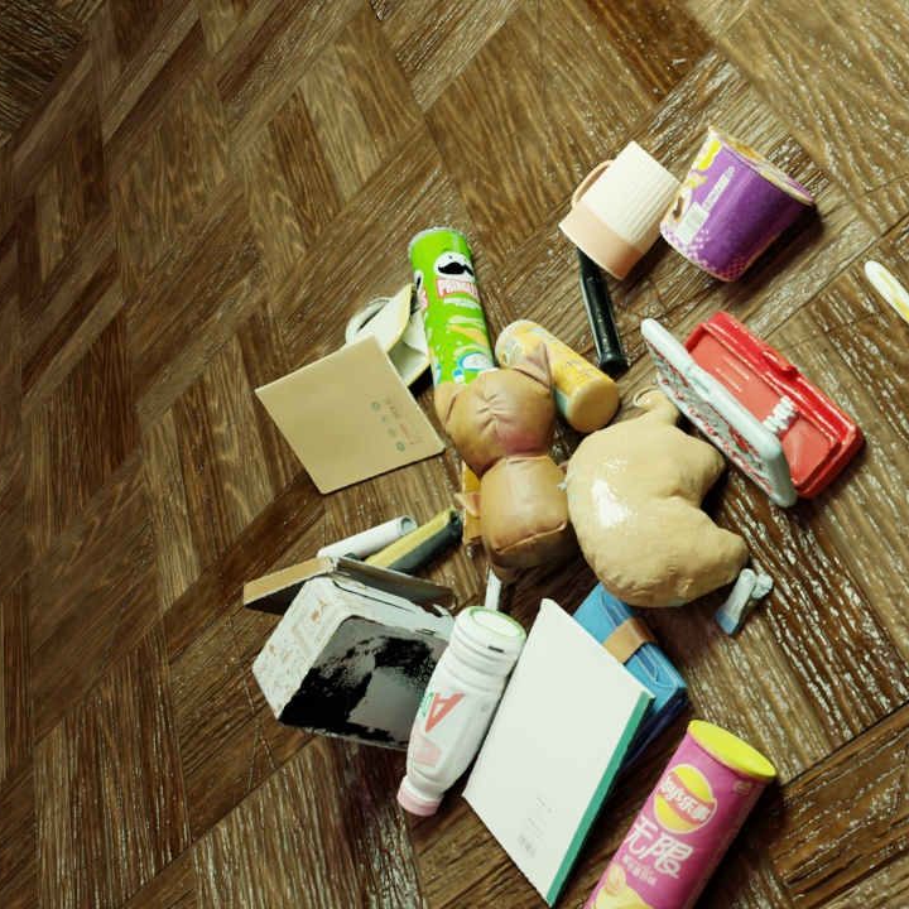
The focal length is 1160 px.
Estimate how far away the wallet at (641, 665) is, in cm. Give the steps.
Opposite edges: (598, 584), (648, 746)
Physical size ≈ 14.3 cm
Apparent size = √((648 − 598)² + (746 − 584)²) = 170 px
Depth = focal length × physical size / apparent size = 1160 × 14.3 / 170 = 97.6 cm
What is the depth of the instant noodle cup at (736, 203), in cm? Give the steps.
Opposite edges: (708, 128), (814, 205)
Physical size ≈ 11.4 cm
Apparent size = √((814 − 708)² + (205 − 128)²) = 131 px
Depth = focal length × physical size / apparent size = 1160 × 11.4 / 131 = 100.9 cm
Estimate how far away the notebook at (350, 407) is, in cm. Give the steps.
Opposite edges: (314, 361), (387, 472)
Physical size ≈ 14.8 cm
Apparent size = √((387 − 314)² + (472 − 361)²) = 133 px
Depth = focal length × physical size / apparent size = 1160 × 14.8 / 133 = 129.1 cm
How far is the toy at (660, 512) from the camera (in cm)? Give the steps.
Opposite edges: (636, 398), (728, 583)
Physical size ≈ 17.3 cm
Apparent size = √((728 − 636)² + (583 − 398)²) = 207 px
Depth = focal length × physical size / apparent size = 1160 × 17.3 / 207 = 96.9 cm
